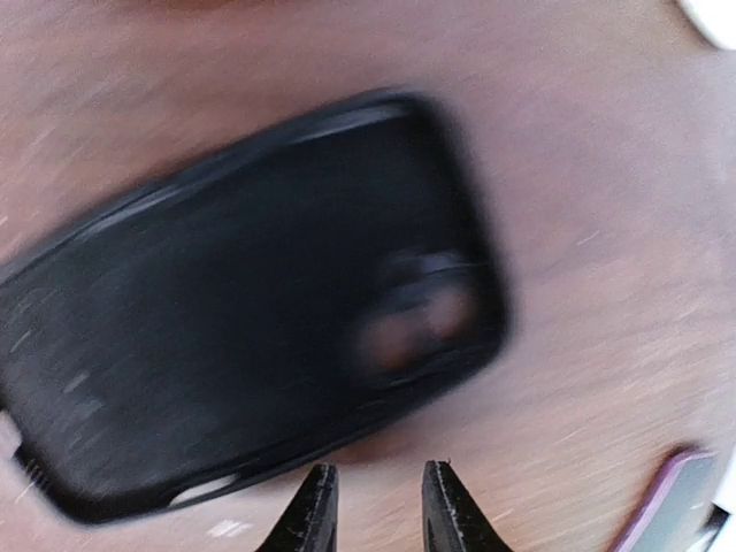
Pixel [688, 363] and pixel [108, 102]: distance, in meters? Around 0.26 meters.
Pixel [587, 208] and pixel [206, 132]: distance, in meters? Around 0.12 meters.
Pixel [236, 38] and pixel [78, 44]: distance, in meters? Around 0.04 meters.
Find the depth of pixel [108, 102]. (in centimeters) Around 8 centimeters.
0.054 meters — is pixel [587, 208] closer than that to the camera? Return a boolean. False
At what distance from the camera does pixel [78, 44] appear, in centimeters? Around 7 centimeters.
